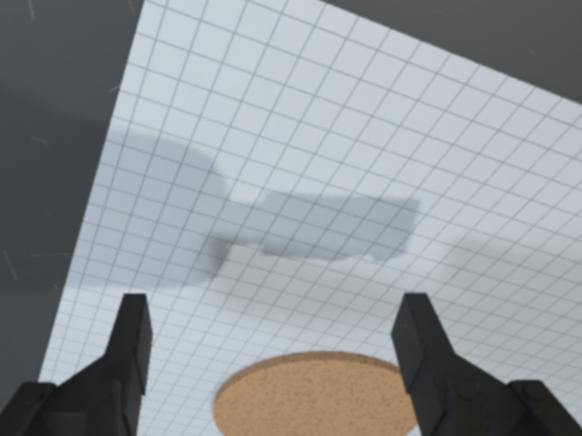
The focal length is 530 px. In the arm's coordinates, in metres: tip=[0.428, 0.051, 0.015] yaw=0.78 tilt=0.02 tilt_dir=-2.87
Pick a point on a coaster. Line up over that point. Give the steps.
Coaster: at (315, 397)
Spot straight below the gripper: (270, 237)
Gap right in the image ≈ 0.022 m
Gap up in the image ≈ -0.091 m
Image right, in the arm's axes = (cos(yaw), sin(yaw)) = (cos(0.78), sin(0.78)) = (0.711, 0.703)
Image up, in the arm's axes = (-sin(yaw), cos(yaw)) = (-0.703, 0.711)
Move = gap right * image right + gap up * image up = 0.022 * (0.711, 0.703) + (-0.091) * (-0.703, 0.711) = (0.080, -0.049) m
New position = tip + move = (0.428, 0.051) + (0.080, -0.049) = (0.508, 0.002) m
Distance to move = sqrt(0.080^2 + (-0.049)^2) = 0.094 m
Already lined up (within 0.02 m)? 0.094 >= 0.02, so no
